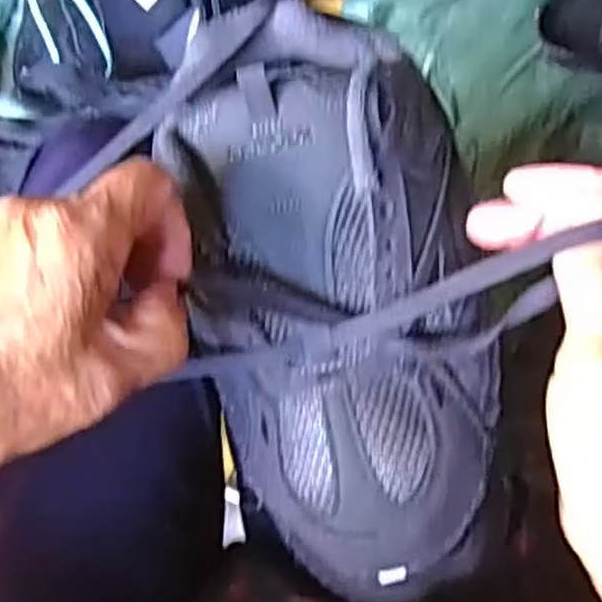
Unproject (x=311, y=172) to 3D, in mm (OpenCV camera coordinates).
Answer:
(3, -51, 314)

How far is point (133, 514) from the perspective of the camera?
14.43 inches

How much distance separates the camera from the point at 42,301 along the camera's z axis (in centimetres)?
23.2

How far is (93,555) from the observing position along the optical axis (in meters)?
0.36

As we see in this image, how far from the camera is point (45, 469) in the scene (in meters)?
0.36

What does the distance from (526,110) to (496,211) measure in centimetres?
65.0

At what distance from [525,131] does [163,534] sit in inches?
25.20

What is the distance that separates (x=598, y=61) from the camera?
0.82 m

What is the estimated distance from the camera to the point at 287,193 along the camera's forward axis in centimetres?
31.7

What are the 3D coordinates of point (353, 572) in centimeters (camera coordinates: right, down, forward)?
(2.0, 10.9, 33.9)

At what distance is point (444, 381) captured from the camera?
33.4 centimetres

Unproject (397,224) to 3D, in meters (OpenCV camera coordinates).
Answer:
(0.036, -0.031, 0.314)

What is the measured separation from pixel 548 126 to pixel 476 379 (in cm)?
58.8

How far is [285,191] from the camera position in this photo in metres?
0.32

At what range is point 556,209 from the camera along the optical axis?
0.29m
